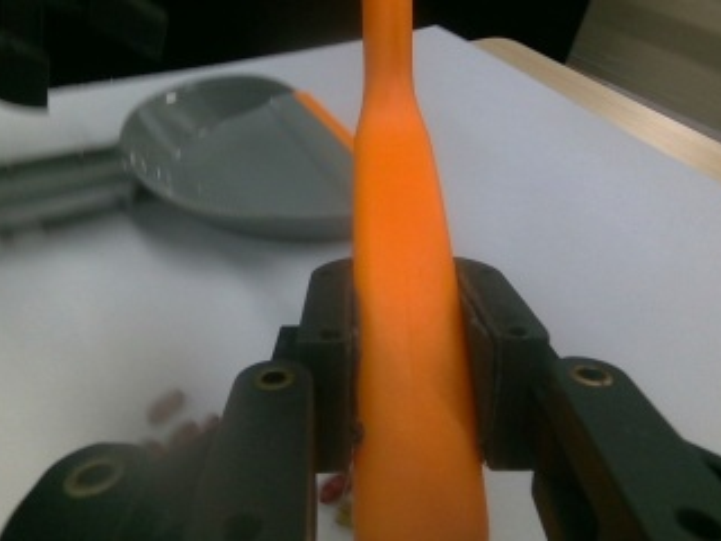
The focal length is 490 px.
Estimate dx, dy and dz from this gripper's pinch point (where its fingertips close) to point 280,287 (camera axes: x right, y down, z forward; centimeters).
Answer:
(-4.9, 0.2, 13.5)

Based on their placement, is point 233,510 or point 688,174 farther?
point 688,174

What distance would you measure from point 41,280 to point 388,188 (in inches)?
8.75

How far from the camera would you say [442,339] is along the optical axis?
80 millimetres

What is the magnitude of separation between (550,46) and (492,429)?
129.8cm

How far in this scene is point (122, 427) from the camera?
0.19m

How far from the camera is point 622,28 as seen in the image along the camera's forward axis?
4.226 ft

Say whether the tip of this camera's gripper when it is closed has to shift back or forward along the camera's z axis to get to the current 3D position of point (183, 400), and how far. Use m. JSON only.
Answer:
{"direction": "forward", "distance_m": 0.088}

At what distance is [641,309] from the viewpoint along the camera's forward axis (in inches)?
9.74

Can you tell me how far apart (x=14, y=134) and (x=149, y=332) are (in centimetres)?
22.8

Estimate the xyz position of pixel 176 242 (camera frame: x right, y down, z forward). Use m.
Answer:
(-0.101, -0.015, 0.268)

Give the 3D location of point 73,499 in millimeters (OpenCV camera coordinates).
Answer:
(-31, 25, 52)

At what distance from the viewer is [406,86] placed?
0.403ft

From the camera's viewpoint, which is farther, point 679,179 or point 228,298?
point 679,179

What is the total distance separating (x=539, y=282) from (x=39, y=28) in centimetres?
27.7

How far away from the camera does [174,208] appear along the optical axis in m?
0.29

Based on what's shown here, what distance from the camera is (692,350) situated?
230 millimetres

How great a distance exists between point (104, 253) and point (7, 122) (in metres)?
0.18

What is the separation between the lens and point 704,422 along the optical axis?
203mm

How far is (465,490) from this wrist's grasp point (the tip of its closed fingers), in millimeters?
50

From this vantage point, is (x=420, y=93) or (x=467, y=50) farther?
(x=467, y=50)

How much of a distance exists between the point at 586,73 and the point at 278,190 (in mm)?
1404

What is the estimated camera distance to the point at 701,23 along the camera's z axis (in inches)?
45.52

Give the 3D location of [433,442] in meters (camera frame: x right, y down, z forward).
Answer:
(0.011, 0.025, 0.071)

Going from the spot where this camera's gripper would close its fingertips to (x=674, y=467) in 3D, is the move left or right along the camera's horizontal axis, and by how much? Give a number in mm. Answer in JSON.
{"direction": "right", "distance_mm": 24}

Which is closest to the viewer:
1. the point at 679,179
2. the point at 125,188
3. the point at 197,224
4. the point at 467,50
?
the point at 197,224

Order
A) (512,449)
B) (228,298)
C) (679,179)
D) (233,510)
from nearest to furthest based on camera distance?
(233,510)
(512,449)
(228,298)
(679,179)
